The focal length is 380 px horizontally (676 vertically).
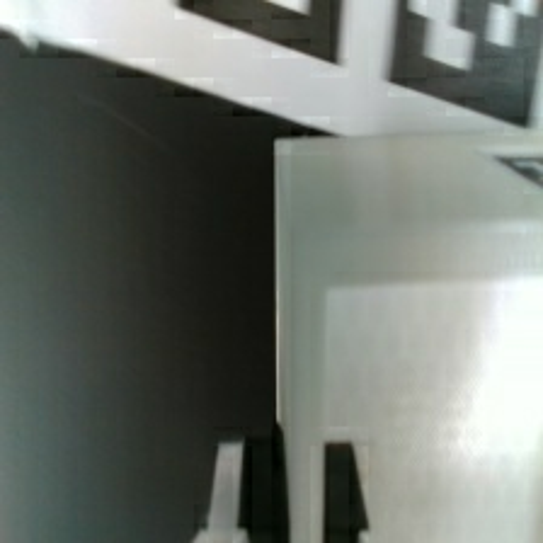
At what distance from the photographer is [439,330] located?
0.407 feet

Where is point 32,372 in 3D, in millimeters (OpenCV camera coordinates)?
(-78, 19, 124)

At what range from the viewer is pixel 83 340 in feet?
0.405

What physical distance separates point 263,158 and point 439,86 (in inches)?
2.16

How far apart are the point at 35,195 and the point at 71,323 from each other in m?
0.024

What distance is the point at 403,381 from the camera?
0.412 feet

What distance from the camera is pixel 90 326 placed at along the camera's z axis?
12.3cm

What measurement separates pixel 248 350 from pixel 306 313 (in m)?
0.021

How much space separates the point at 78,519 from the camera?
0.440 ft

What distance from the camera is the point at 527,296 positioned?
0.409 ft

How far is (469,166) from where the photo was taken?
0.119m

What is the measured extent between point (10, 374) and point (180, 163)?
0.224 ft

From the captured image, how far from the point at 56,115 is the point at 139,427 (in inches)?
2.39

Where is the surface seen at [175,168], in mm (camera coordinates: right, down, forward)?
(-30, -17, 116)

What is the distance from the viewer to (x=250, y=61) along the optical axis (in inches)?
4.40

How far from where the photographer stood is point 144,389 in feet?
0.418

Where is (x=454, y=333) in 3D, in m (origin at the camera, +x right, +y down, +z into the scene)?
(0.058, 0.012, 0.124)

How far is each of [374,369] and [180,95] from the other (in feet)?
0.254
